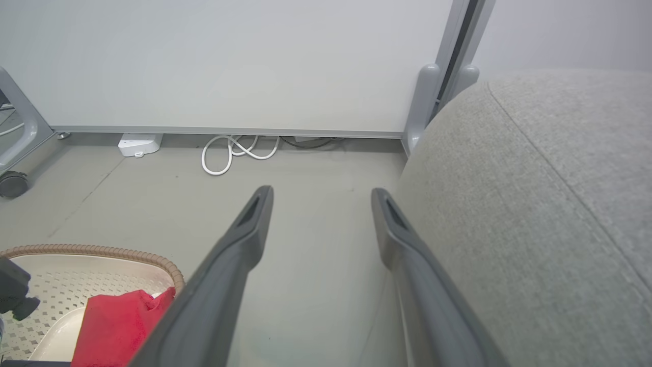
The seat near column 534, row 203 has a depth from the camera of 14 cm.
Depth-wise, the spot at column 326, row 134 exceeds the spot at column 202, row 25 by 17 cm.
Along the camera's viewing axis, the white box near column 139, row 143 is 65 cm out.
